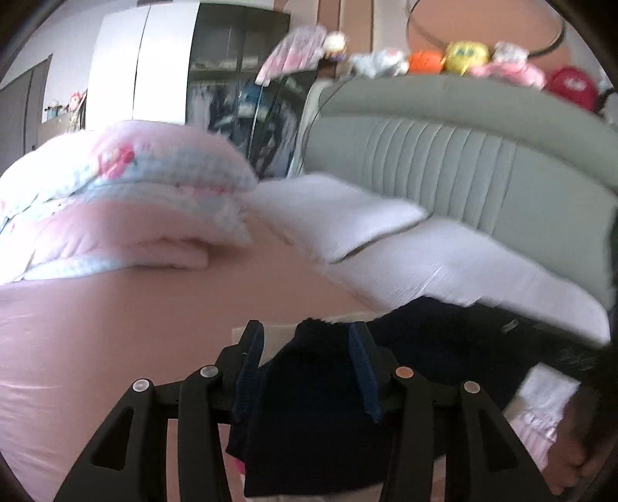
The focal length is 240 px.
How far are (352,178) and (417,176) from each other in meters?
0.29

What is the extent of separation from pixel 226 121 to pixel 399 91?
1220 millimetres

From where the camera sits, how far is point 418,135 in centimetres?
63.9

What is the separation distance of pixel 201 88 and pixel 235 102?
27.7cm

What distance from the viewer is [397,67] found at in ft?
2.15

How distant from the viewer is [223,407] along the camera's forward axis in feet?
0.21

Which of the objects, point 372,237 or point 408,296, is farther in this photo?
point 372,237

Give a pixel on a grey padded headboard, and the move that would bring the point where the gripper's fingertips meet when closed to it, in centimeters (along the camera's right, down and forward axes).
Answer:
[464,162], offset (45.1, -32.0, 40.1)

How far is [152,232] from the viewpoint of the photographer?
1.264 ft

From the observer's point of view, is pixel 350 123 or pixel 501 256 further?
pixel 350 123

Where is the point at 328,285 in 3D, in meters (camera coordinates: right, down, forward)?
(0.042, 0.047, 0.476)

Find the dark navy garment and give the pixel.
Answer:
[321,417]

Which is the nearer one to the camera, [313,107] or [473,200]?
[473,200]

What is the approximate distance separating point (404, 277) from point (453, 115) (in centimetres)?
56.8

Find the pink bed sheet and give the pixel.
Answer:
(97, 340)

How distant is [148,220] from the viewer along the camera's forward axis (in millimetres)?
372

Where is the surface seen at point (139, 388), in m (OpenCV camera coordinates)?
(-0.060, 0.045, 0.060)

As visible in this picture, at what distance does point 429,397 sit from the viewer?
0.06 meters

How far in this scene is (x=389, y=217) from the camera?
609mm

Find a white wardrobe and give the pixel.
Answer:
(135, 66)

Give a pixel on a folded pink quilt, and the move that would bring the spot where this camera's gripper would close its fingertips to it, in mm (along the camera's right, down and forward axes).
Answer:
(124, 201), offset (-335, -146, 200)

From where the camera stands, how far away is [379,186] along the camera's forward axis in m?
0.79
